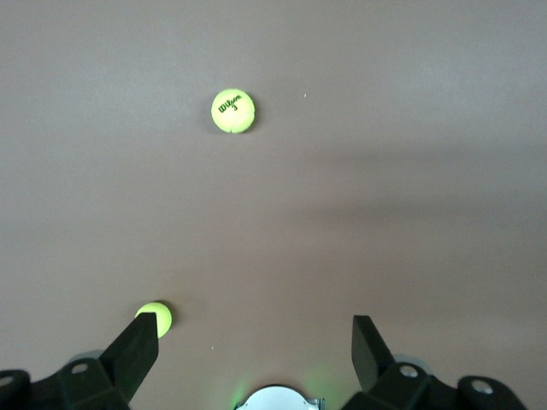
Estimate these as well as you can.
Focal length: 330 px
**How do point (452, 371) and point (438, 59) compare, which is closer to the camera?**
point (438, 59)

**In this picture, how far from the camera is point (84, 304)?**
26 inches

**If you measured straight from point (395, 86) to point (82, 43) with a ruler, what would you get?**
21 inches

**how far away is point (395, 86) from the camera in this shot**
22 inches

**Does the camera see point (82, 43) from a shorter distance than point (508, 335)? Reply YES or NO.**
YES

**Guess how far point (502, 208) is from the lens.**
24 inches

